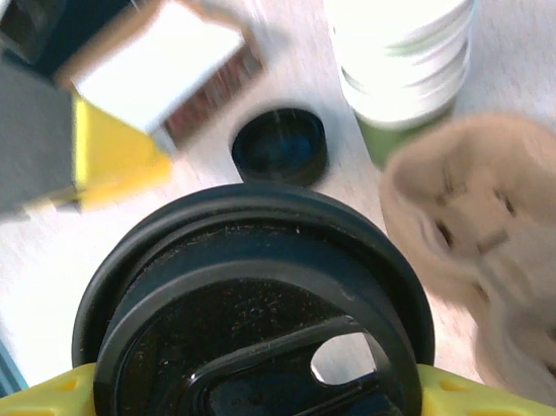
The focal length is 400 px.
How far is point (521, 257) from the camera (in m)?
0.21
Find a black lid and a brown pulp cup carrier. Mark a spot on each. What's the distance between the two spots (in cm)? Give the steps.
Black lid: at (280, 147), depth ≈ 38.6 cm
Brown pulp cup carrier: at (478, 192), depth ≈ 27.7 cm
Offset in the image plane ≈ 14.5 cm
Depth offset = 38.6 − 27.7 = 10.9 cm
Total distance = √(offset in the image plane² + depth offset²) = √(14.5² + 10.9²) = 18.1 cm
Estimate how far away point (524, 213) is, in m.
0.26
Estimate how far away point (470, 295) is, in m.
0.24
